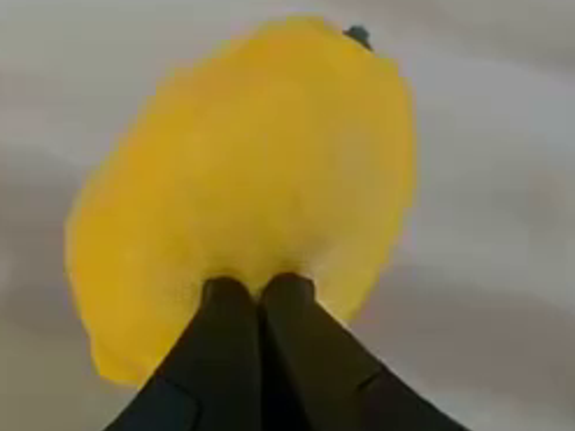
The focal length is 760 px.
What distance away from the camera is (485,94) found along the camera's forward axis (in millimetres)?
244

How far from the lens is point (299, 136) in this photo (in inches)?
4.57

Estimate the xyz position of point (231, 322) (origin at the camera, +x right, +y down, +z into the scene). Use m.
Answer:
(-0.007, 0.012, 0.088)

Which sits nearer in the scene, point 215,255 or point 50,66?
point 215,255

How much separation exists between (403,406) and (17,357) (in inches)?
7.82

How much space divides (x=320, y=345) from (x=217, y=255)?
1.33 inches

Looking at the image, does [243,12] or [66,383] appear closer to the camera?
[243,12]

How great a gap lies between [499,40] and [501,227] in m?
0.06

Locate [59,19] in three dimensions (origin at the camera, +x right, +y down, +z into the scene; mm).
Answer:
(-68, -59, 215)

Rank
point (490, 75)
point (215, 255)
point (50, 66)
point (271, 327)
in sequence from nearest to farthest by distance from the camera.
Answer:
point (271, 327) < point (215, 255) < point (50, 66) < point (490, 75)

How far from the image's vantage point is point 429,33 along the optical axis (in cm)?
23.6

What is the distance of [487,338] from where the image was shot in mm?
267

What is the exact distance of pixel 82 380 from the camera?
9.68 inches

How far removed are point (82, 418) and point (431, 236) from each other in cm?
13.1

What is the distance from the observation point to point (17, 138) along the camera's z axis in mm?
223

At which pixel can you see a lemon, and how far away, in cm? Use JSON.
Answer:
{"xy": [245, 196], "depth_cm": 11.4}

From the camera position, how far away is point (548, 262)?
0.864 ft

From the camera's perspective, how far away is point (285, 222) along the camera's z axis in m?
0.12
